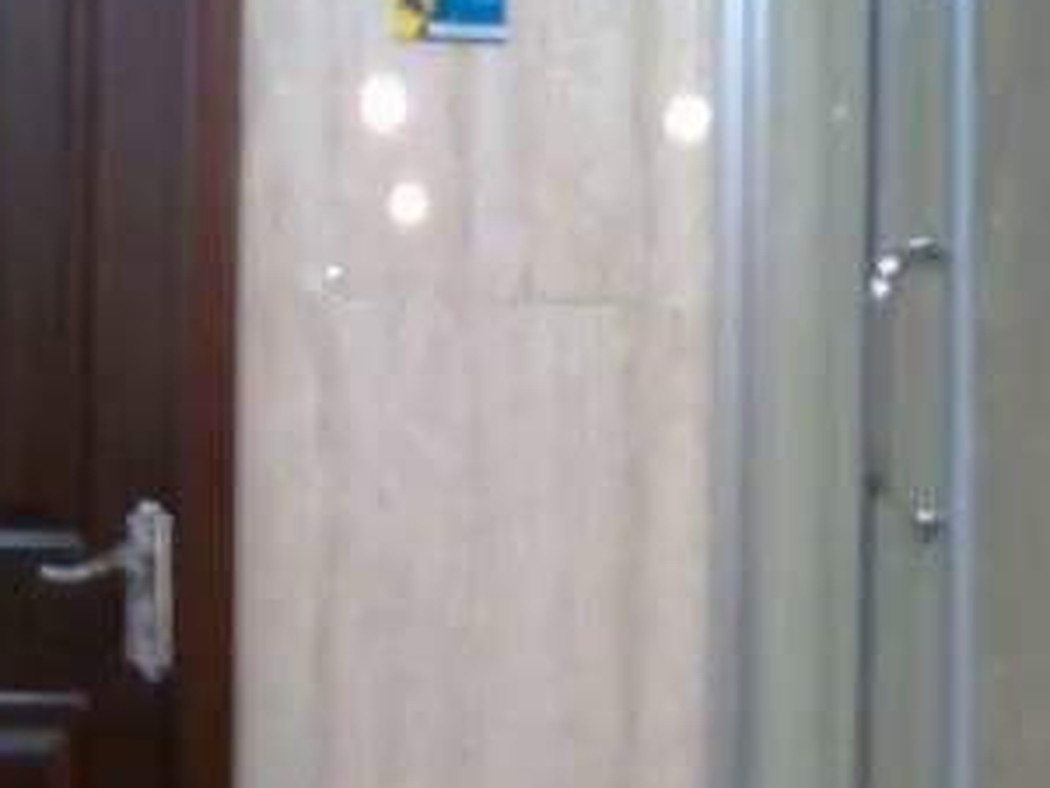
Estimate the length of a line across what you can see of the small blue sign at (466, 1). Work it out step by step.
Actual size ≈ 11.5 cm
Opposite edges: (397, 1), (505, 1)
Apparent size = 505 − 397 = 108 px
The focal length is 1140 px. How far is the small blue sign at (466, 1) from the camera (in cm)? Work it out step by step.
Distance from the camera = focal length × actual size / apparent size = 1140 × 11.5 / 108 = 121.4 cm
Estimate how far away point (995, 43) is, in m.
1.243
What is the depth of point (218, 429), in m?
1.166
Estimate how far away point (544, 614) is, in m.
1.217
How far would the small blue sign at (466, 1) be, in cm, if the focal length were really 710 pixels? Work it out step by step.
Distance from the camera = focal length × actual size / apparent size = 710 × 11.5 / 108 = 75.6 cm
